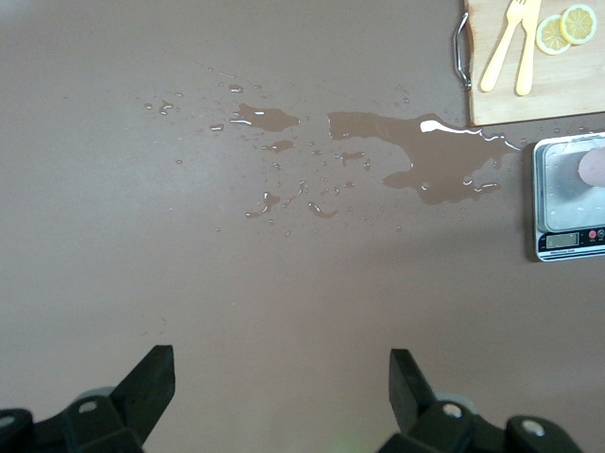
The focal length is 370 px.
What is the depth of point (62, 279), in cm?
63.2
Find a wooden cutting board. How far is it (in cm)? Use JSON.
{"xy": [568, 89], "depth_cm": 57.6}
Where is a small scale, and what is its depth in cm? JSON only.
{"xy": [568, 205], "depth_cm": 58.2}
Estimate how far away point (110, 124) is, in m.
0.59
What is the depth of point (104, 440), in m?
0.09
